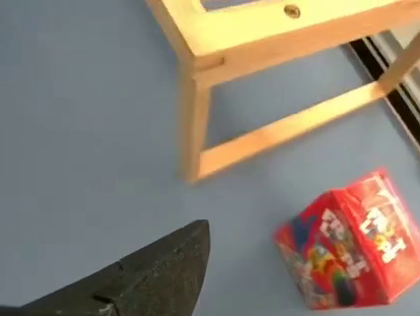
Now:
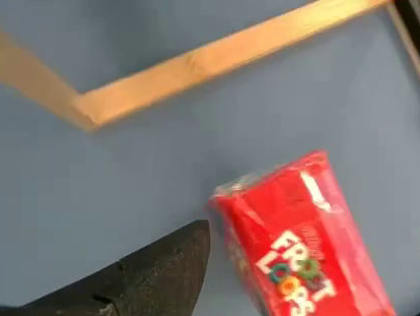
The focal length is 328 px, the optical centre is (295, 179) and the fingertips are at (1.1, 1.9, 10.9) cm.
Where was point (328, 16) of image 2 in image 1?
[347, 105]
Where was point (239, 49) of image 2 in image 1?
[293, 126]
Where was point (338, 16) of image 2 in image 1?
[354, 105]
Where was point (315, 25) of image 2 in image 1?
[340, 111]
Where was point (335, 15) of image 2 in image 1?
[352, 104]
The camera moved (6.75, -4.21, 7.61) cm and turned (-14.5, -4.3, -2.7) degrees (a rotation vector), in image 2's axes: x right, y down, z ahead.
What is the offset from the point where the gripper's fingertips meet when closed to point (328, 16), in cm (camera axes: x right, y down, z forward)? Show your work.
Same point in image 1: (347, 105)
Lens distortion: small
Corrected for the turn = (347, 105) rotated by (14.5, 4.3, 2.7) degrees = (385, 12)
Parallax in x = 385 − 328 = 57 px
Pixels from centre = 385 − 295 = 90 px
Depth = (focal length × move right − pixels from centre × move ahead) ÷ parallax = (328 × 6.75 − 90 × 7.61) ÷ 57 = (2214 − 684.9) ÷ 57 = 1529.1 ÷ 57 = 26.8 cm
Right of the camera = (x − centre x) × depth ÷ focal length = (328 − 295) × 26.8 ÷ 328 = 2.7 cm
Down from the camera = (y − centre y) × depth ÷ focal length = (16 − 179) × 26.8 ÷ 328 = -13.3 cm
From the fingertips = (right, down, depth) − fingertips = (2.7, -13.3, 26.8) − (1.1, 1.9, 10.9) = (1.6, -15.2, 15.9) cm
Would the fingertips close on that exact spot? no
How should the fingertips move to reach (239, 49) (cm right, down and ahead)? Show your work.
Same point in image 1: (293, 126)
Lens distortion: small
Corrected for the turn = (293, 126) rotated by (14.5, 4.3, 2.7) degrees = (323, 35)
Parallax in x = 323 − 239 = 84 px
Pixels from centre = 323 − 295 = 28 px
Depth = (focal length × move right − pixels from centre × move ahead) ÷ parallax = (328 × 6.75 − 28 × 7.61) ÷ 84 = (2214 − 213.08) ÷ 84 = 2000.92 ÷ 84 = 23.8 cm
Right of the camera = (x − centre x) × depth ÷ focal length = (239 − 295) × 23.8 ÷ 328 = -4.1 cm
Down from the camera = (y − centre y) × depth ÷ focal length = (49 − 179) × 23.8 ÷ 328 = -9.4 cm
From the fingertips = (right, down, depth) − fingertips = (-4.1, -9.4, 23.8) − (1.1, 1.9, 10.9) = (-5.2, -11.3, 12.9) cm
Would the fingertips close on that exact spot? no
